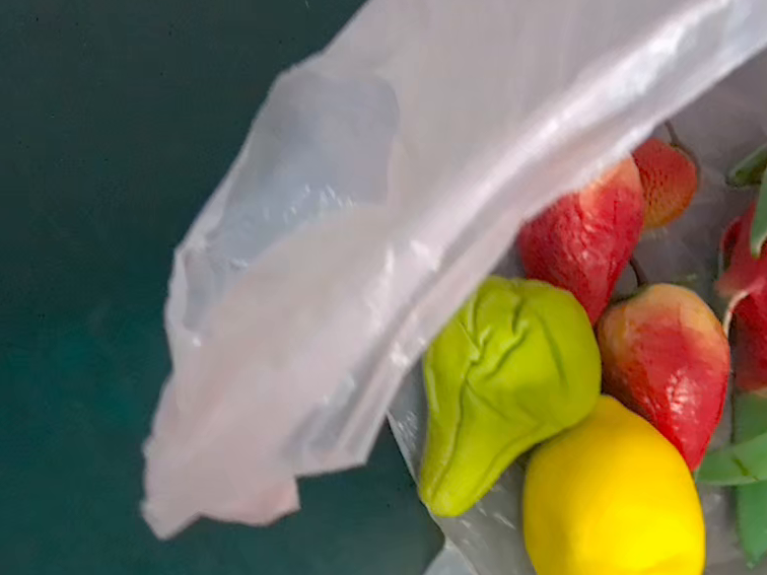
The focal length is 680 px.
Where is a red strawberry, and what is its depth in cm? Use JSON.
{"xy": [665, 346], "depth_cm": 26.2}
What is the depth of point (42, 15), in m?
0.250
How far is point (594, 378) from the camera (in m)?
0.245
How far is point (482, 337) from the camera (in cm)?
23.6
